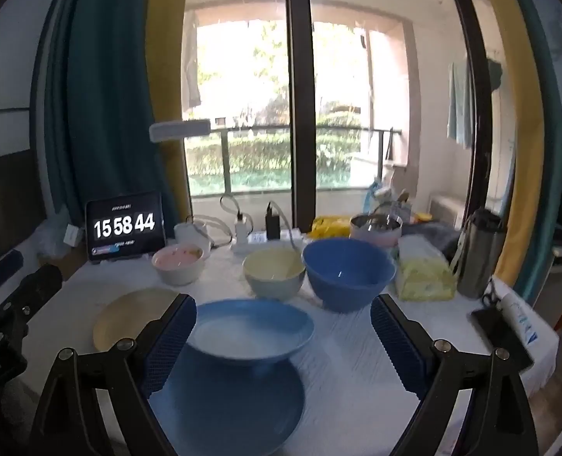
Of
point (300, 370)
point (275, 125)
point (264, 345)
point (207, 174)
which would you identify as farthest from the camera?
point (207, 174)

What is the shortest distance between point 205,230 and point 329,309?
40.7 centimetres

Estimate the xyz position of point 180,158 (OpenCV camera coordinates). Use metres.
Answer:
(-0.283, -0.196, 0.609)

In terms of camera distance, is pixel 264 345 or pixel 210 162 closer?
pixel 264 345

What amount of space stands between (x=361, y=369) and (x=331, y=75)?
7.840 ft

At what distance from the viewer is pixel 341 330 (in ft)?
1.126

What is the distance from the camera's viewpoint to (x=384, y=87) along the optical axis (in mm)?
2017

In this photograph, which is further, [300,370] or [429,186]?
[429,186]

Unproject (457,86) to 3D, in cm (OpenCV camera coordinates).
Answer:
(140.5, -113.5, 125.7)

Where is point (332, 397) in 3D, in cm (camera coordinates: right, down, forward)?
(6.2, 20.5, 23.0)

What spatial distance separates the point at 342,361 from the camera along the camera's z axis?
0.284 metres

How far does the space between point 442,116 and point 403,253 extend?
237.7 cm

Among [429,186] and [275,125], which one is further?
[429,186]

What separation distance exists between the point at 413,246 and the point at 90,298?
706 mm

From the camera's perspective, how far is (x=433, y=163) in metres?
2.061

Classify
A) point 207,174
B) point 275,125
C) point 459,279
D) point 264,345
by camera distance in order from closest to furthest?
point 264,345
point 459,279
point 275,125
point 207,174

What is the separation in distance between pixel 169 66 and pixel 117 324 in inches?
25.43

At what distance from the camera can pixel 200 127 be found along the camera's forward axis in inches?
21.43

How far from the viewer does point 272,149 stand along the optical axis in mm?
2066

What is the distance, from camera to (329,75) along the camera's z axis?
193.2 centimetres

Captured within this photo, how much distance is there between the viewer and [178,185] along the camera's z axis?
0.641m

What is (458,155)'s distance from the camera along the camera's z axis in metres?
1.987

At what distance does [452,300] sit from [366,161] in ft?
7.043
